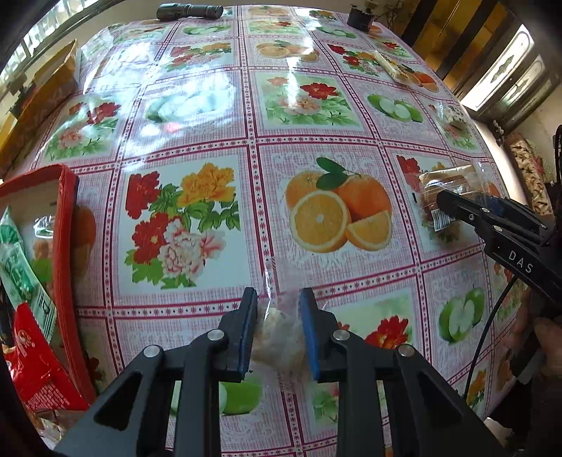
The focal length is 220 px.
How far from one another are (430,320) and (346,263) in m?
0.09

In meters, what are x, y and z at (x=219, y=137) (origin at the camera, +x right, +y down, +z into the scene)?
(-0.048, -0.080, 0.156)

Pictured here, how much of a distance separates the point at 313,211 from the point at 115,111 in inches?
8.68

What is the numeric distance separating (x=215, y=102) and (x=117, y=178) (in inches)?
4.34

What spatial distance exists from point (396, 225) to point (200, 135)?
0.17 m

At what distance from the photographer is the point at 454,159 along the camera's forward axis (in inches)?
7.74

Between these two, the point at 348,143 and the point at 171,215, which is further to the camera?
the point at 348,143

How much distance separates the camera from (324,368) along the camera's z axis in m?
0.06

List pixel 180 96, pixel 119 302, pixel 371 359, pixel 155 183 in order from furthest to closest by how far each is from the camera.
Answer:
pixel 180 96, pixel 155 183, pixel 119 302, pixel 371 359

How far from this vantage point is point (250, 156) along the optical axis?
6.09 inches

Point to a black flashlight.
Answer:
[195, 11]

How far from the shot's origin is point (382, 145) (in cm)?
17.8

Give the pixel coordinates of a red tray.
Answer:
(66, 246)

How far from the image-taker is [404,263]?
5.77 inches

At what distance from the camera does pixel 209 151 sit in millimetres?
152

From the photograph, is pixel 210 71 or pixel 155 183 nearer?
pixel 155 183

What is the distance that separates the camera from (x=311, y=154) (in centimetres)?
16.2

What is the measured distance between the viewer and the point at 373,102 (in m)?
0.20

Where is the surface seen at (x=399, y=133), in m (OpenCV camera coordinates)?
(0.132, -0.113, 0.189)
